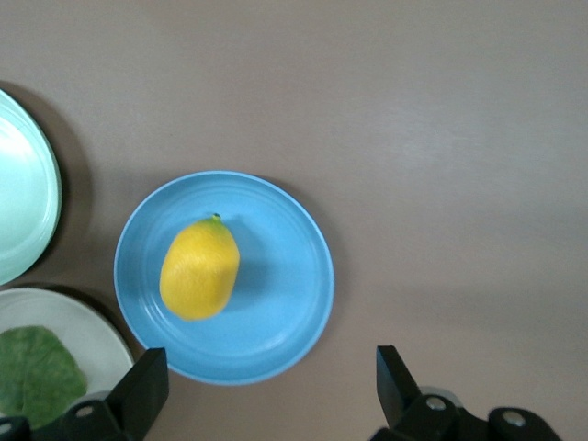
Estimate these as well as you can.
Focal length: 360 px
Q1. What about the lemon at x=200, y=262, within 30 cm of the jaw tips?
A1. Yes

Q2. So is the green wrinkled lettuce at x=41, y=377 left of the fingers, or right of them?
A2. Pretty sure it's left.

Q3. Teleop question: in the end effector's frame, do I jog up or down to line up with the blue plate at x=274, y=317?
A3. It's down in the gripper's frame.

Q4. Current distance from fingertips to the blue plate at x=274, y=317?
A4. The blue plate at x=274, y=317 is 0.17 m away.

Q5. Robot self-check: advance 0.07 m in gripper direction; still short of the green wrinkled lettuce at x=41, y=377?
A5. Yes

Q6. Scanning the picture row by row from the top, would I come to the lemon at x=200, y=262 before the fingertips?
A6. Yes.

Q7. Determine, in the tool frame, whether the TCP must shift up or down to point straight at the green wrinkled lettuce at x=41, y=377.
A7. The gripper should go down.

